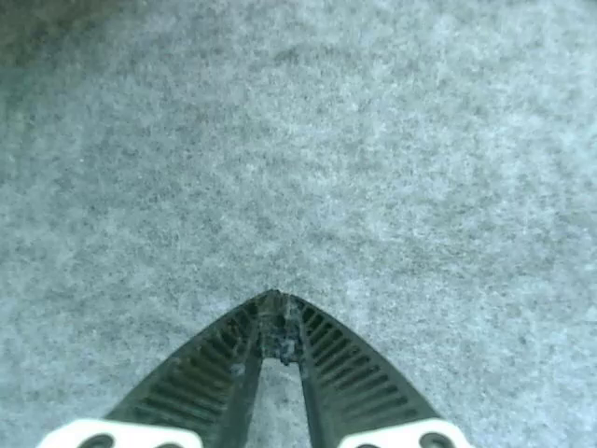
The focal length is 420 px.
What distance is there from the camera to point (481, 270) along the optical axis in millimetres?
136

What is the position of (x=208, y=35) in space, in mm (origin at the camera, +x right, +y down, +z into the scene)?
(-37, -69, 154)

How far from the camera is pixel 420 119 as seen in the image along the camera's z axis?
5.72 inches

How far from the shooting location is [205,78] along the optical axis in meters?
0.151

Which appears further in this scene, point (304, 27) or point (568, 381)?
point (304, 27)

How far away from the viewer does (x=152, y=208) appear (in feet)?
0.475

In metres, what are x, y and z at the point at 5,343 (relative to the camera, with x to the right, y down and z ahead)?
(-0.101, 0.040, 0.140)

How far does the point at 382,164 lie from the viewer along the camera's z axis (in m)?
0.143

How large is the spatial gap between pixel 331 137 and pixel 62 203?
0.315ft

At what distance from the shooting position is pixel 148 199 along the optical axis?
0.145m

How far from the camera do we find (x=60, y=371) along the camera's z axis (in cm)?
13.8

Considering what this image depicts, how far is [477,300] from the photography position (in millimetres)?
135

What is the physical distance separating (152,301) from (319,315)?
6.0cm

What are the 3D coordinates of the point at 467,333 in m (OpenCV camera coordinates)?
(0.050, 0.034, 0.133)

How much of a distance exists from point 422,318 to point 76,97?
143mm

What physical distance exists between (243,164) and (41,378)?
97 mm

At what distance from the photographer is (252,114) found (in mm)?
149

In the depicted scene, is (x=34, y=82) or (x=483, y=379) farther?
(x=34, y=82)

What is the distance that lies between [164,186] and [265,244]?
4.1cm

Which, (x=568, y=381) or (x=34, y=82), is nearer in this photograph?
(x=568, y=381)
